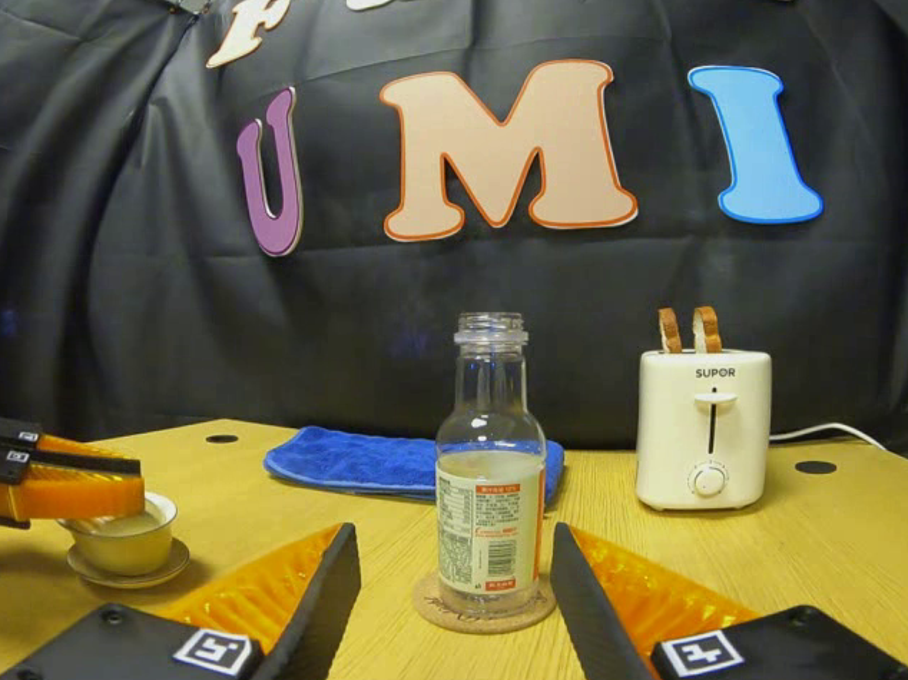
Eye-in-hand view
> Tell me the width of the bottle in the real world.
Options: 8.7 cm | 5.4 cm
5.4 cm
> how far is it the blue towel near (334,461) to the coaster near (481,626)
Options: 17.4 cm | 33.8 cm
33.8 cm
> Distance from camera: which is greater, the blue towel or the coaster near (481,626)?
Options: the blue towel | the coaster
the blue towel
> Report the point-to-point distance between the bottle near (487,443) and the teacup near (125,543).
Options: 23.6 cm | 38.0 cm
23.6 cm
